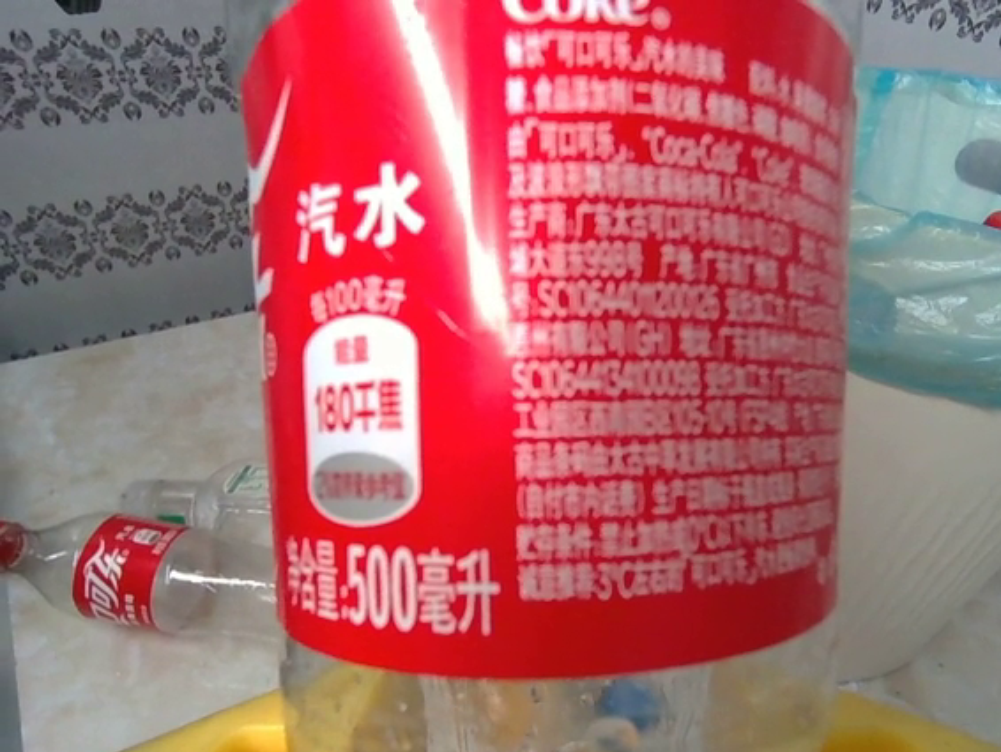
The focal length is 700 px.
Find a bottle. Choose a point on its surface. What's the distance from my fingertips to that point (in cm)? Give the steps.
Where the fingertips would meet: at (571, 695), depth ≈ 9.3 cm
Bottle: at (549, 237), depth ≈ 5.4 cm
Forward = object depth - fingertip depth = 5.4 - 9.3 = -3.9 cm
Right of the fingertips ≈ -0.2 cm
Down from the fingertips ≈ -5.0 cm
Total distance = √(forward² + right² + down²) = √((-3.9)² + (-0.2)² + (-5.0)²) = 6.3 cm
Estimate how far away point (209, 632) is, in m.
0.420
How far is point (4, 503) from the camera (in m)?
0.477
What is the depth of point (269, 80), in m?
0.062
